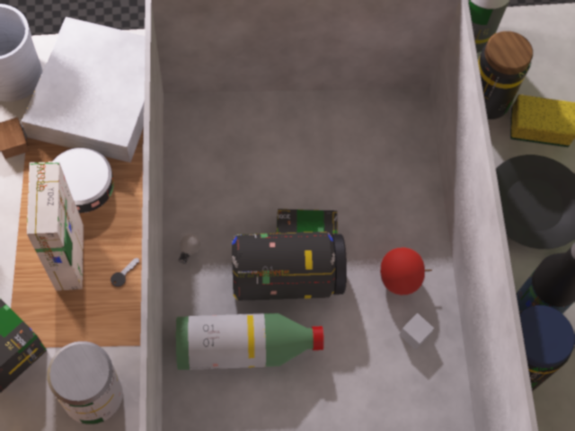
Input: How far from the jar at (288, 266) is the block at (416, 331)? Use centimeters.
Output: roughly 18.4 centimetres
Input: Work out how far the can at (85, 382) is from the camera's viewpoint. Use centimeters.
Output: roughly 104.3 centimetres
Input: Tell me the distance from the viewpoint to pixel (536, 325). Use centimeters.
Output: roughly 106.8 centimetres
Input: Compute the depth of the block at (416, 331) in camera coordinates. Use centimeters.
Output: roughly 117.0 centimetres
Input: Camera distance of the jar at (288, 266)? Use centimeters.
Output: roughly 114.2 centimetres
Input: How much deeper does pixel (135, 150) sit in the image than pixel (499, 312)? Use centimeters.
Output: roughly 25.6 centimetres
